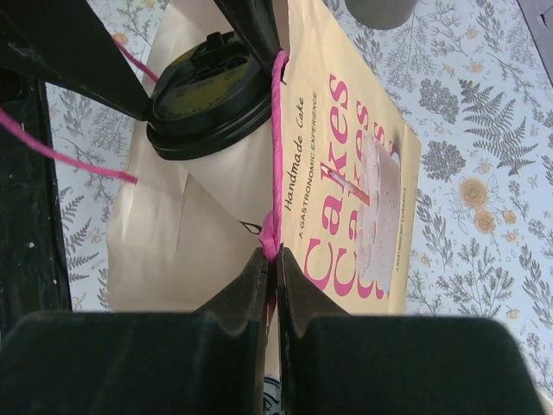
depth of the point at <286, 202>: 149 mm.
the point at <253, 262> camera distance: 122 mm.
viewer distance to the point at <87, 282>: 388 mm.
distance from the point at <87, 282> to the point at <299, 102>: 346 mm.
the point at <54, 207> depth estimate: 404 mm.
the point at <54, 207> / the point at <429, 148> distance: 485 mm.
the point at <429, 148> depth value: 462 mm.
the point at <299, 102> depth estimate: 167 mm.
